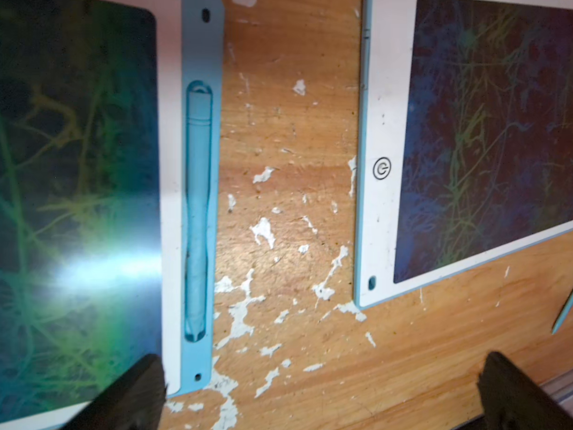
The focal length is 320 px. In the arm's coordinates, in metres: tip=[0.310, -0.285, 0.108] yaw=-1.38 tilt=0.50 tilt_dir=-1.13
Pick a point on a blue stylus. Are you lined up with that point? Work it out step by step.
Blue stylus: pixel (198, 210)
Spot straight below the gripper: (243, 241)
Error right in the image ≈ -0.020 m
Error up in the image ≈ 0.022 m
Image right, in the arm's axes = (cos(yaw), sin(yaw)) = (cos(-1.38), sin(-1.38)) = (0.190, -0.982)
Image up, in the arm's axes = (-sin(yaw), cos(yaw)) = (0.982, 0.190)
Move = error right × image right + error up × image up = -0.020 × (0.190, -0.982) + 0.022 × (0.982, 0.190) = (0.018, 0.024) m
New position = tip + move = (0.310, -0.285) + (0.018, 0.024) = (0.328, -0.261) m
Distance to move = √(0.018² + 0.024²) = 0.030 m
Lined up (within 0.02 m)? 0.030 ≥ 0.02, so no
